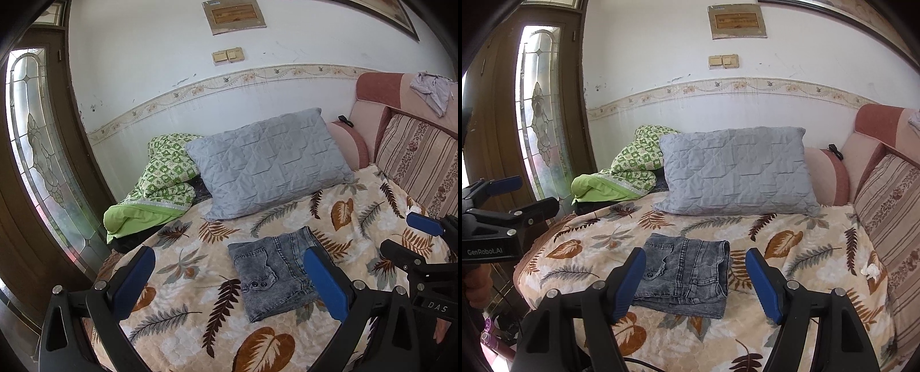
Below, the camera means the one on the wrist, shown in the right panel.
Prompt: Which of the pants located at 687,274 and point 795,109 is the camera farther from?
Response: The more distant is point 795,109.

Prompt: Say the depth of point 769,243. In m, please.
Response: It's roughly 0.508 m from the lens.

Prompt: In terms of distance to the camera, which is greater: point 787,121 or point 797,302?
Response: Probably point 787,121.

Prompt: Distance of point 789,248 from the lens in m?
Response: It's about 0.473 m away.

